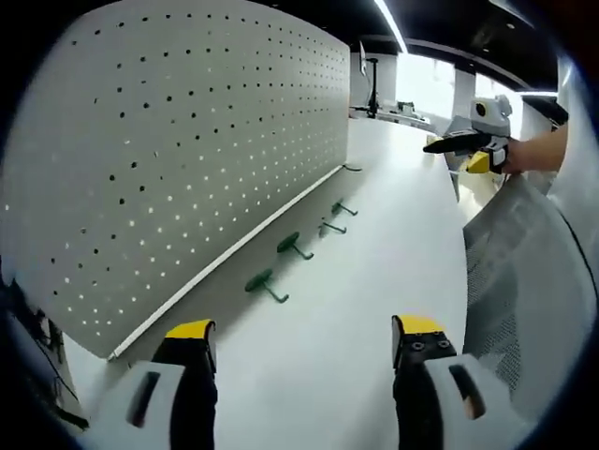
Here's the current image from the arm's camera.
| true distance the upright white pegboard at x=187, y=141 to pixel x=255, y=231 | 19 cm |
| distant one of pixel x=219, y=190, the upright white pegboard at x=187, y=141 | pixel x=219, y=190 |
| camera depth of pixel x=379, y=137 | 95 cm |
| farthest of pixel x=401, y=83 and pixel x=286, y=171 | pixel x=401, y=83 |
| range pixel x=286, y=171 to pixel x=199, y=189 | 17 cm |
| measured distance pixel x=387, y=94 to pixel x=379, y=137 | 463 cm |
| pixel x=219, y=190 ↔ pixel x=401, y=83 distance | 568 cm |
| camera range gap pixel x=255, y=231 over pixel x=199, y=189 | 12 cm |
